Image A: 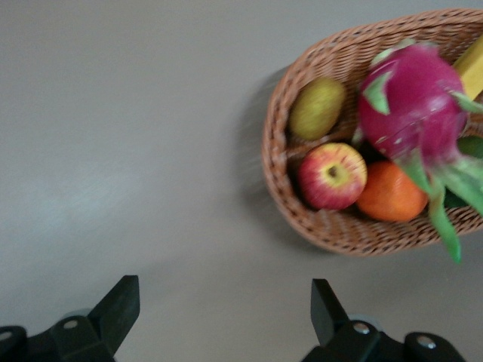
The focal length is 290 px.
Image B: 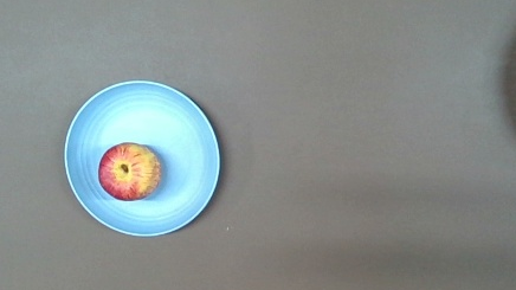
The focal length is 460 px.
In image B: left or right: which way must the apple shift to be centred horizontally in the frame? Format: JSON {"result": "right"}
